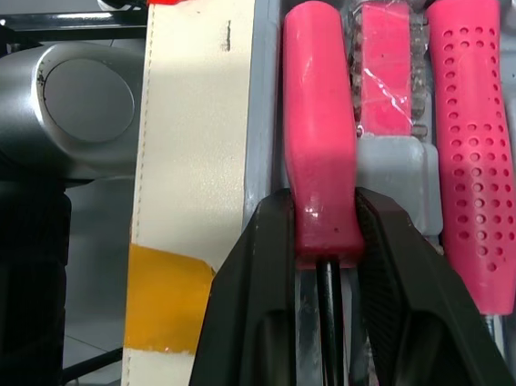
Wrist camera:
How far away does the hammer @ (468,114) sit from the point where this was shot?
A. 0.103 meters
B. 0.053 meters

A. 0.103 meters

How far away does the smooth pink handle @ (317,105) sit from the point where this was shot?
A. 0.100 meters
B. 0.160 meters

A. 0.100 meters

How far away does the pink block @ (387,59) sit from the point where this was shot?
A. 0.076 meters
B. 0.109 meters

B. 0.109 meters

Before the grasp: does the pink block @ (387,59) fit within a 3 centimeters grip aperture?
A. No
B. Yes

B. Yes

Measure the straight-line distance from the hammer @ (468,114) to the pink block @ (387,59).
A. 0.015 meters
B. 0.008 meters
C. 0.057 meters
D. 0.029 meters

D. 0.029 meters

